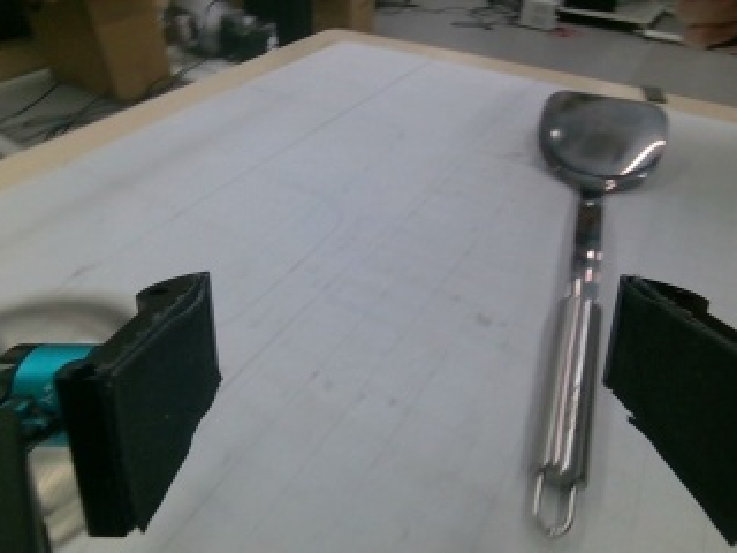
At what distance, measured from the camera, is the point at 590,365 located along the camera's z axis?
0.25 meters

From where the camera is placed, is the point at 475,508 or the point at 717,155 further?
the point at 717,155

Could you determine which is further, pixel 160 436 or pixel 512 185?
pixel 512 185

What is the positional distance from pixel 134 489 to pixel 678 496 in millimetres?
214

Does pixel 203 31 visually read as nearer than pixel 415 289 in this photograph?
No

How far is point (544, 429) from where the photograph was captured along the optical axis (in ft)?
0.72

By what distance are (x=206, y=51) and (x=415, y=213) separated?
2306mm

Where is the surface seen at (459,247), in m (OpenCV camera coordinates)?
(0.058, -0.018, 0.319)

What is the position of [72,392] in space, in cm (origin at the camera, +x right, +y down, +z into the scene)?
(-3.7, 1.5, 6.2)

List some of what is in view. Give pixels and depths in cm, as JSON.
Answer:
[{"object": "spoon", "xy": [581, 289], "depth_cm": 29.1}]

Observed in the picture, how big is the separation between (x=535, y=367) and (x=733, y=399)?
0.604 ft

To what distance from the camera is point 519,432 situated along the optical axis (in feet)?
0.72

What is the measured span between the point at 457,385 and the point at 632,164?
249mm

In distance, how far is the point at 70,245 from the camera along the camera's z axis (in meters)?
0.31

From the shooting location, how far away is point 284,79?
0.53 m

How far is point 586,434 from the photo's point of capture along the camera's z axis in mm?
217

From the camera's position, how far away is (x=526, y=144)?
0.43 meters

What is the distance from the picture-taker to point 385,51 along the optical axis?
0.61 m
